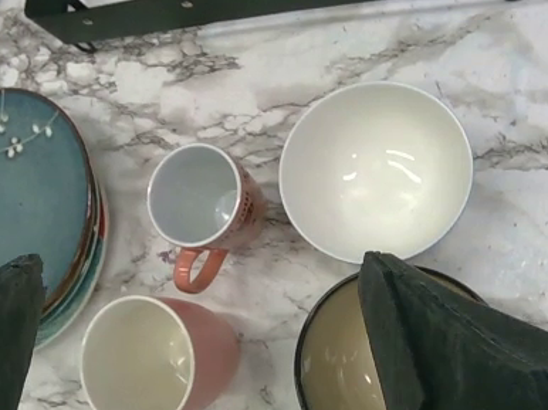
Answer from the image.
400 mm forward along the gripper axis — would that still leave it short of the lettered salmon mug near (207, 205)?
No
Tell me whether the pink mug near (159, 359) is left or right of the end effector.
Pretty sure it's left.
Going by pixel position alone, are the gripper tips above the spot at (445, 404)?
Yes.
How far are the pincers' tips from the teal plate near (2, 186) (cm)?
About 39.7 cm.
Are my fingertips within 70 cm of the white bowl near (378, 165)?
Yes
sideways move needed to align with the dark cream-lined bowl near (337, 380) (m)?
Probably 0.076 m to the right.
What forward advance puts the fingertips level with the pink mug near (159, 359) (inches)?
Something like 3.9 in.
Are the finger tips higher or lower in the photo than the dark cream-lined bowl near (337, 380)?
In the photo, the finger tips appear higher than the dark cream-lined bowl near (337, 380).
